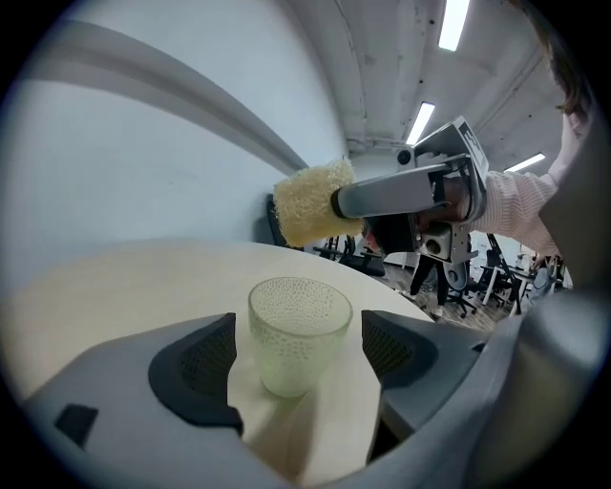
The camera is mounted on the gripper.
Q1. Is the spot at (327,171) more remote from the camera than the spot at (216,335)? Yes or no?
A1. Yes

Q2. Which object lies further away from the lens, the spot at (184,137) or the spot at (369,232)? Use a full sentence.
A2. Of the spot at (184,137) and the spot at (369,232), the one with the larger depth is the spot at (184,137).

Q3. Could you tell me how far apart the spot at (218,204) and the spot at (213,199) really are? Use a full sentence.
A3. The segment joining the spot at (218,204) and the spot at (213,199) has a length of 4.5 centimetres.

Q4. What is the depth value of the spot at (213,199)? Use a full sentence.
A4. From the lens, the spot at (213,199) is about 69.2 centimetres away.

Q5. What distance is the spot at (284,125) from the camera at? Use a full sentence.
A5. The spot at (284,125) lies at roughly 86.6 centimetres from the camera.

